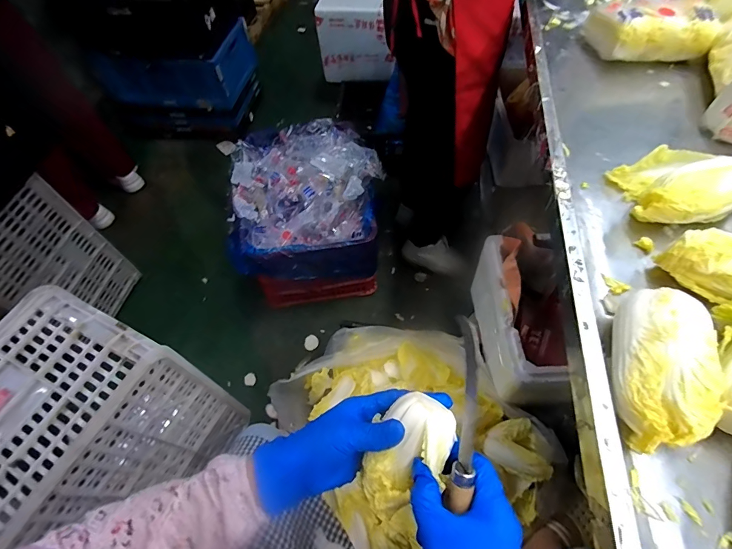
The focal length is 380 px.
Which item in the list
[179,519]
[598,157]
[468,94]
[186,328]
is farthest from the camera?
[186,328]

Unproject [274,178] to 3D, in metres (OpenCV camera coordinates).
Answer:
(-0.296, -0.310, 1.209)

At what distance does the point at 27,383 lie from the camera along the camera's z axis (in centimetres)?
66.6

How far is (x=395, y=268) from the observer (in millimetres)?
1445

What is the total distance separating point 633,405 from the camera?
0.344m

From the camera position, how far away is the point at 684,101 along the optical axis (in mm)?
656

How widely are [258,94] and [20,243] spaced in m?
1.330

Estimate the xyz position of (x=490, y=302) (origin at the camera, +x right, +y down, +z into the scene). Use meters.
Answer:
(0.291, 0.064, 0.899)

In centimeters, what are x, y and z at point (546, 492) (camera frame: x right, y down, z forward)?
(36.3, 44.0, 77.5)

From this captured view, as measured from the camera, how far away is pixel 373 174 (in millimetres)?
1206

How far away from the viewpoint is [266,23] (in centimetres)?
234.9

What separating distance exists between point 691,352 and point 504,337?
47.6 cm

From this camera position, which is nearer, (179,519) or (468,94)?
(179,519)

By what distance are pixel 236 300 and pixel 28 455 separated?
886 mm

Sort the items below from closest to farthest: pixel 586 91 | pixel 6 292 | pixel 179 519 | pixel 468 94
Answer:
1. pixel 179 519
2. pixel 586 91
3. pixel 468 94
4. pixel 6 292

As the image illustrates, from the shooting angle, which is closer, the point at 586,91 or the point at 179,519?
the point at 179,519

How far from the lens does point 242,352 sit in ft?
4.225

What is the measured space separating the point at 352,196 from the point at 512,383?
0.705 metres

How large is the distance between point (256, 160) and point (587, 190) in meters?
1.070

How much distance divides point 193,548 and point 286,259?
0.855 metres

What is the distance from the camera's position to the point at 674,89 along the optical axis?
0.668m

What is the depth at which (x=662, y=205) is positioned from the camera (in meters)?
0.466

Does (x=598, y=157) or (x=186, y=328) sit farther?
(x=186, y=328)
